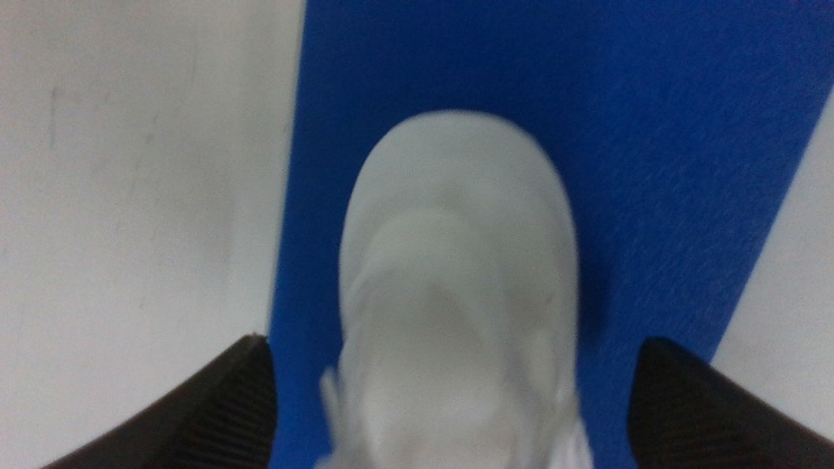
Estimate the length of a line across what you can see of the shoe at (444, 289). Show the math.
True span ~ 5.2 cm
Edges: (339, 289), (577, 289)
Span in the image = 577 - 339 = 238 px
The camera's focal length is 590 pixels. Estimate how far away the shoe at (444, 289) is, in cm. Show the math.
Distance = focal length * true span / span in the image = 590 * 5.2 / 238 = 12.9 cm
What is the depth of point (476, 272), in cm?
11.7
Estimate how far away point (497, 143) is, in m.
0.122
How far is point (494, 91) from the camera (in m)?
0.120
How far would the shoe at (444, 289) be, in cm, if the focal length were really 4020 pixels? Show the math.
Distance = focal length * true span / span in the image = 4020 * 5.2 / 238 = 87.8 cm
